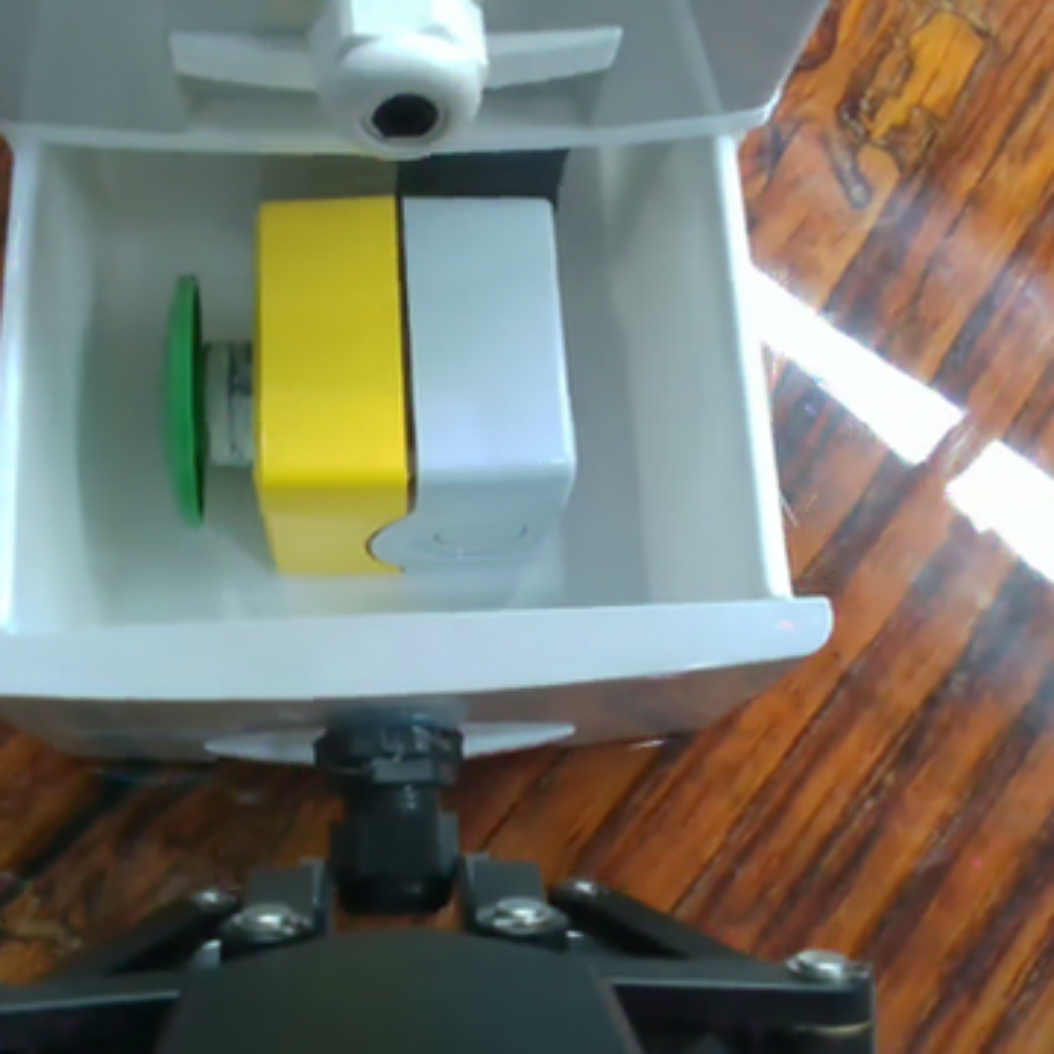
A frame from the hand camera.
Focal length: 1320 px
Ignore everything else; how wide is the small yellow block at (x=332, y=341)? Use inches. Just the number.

1.2

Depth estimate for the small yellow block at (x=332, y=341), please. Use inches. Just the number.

10.7

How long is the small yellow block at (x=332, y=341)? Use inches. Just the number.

3.3

